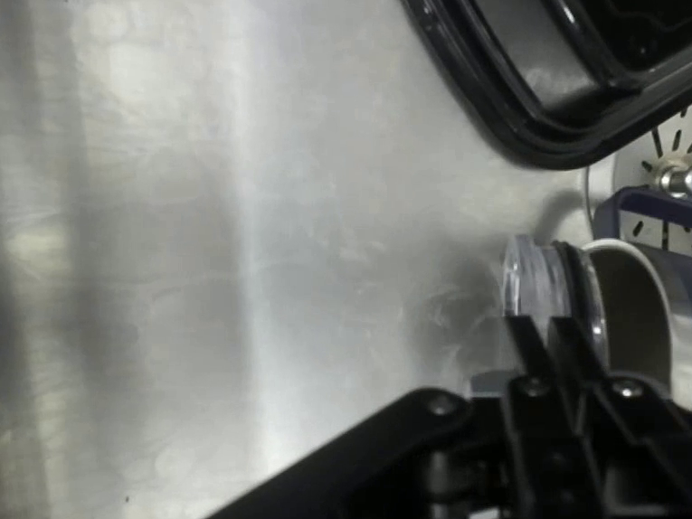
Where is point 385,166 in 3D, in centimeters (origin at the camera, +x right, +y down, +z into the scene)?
(1.4, -3.3, 23.5)

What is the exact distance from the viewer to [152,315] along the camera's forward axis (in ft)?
0.744

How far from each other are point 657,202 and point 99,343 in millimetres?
200

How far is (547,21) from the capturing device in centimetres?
19.7

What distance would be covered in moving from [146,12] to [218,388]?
12.3 cm

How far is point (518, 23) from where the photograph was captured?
205 mm

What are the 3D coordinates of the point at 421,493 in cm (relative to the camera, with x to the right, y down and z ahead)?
(1.4, 4.3, 12.1)

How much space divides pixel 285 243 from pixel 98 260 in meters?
0.059

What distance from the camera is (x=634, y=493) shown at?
0.103 metres

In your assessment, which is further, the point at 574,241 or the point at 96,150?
the point at 574,241

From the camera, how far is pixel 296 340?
0.236 metres

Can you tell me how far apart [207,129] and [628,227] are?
164 millimetres

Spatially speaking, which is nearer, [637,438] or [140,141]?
[637,438]

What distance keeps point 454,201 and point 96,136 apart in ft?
0.392

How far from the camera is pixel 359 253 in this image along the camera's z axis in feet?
0.776

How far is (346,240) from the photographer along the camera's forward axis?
0.235m

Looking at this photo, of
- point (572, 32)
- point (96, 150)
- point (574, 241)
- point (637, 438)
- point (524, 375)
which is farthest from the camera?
point (574, 241)

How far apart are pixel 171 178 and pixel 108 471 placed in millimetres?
99

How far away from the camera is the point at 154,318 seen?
22.7cm

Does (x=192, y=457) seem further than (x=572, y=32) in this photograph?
Yes

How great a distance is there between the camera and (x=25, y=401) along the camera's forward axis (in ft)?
0.730

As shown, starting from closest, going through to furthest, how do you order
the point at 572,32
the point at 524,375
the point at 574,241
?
the point at 524,375
the point at 572,32
the point at 574,241

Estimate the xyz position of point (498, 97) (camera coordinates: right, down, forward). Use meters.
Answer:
(0.053, -0.057, 0.228)
